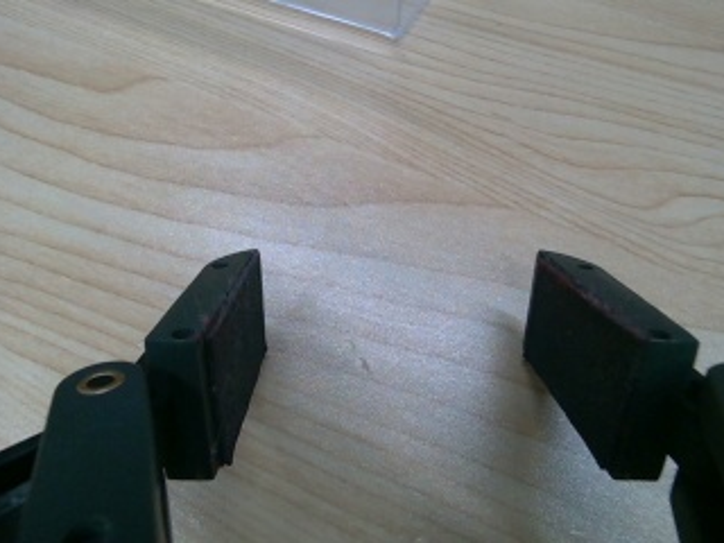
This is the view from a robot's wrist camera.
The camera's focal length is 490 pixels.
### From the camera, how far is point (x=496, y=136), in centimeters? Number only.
14.1

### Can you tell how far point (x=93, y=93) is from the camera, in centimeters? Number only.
14.7

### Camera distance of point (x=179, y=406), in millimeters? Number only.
67

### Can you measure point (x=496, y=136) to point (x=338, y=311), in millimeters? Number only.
70

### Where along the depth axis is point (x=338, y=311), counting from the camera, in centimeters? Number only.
11.6

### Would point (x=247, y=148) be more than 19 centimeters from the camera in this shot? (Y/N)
N

